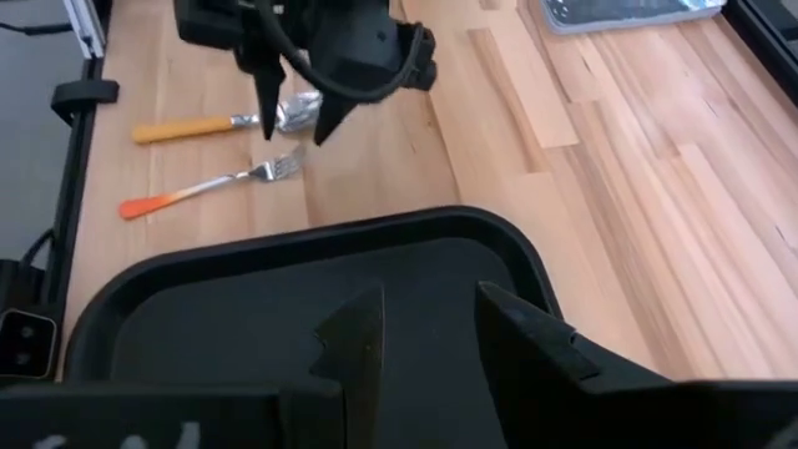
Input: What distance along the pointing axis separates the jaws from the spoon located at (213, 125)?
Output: 30.3 cm
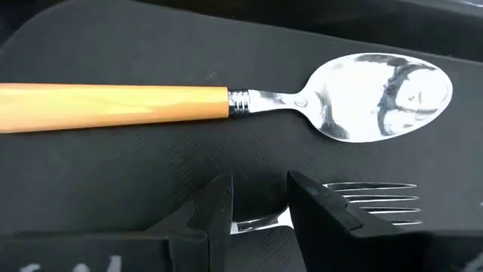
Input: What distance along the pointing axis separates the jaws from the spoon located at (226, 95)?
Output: 0.9 cm
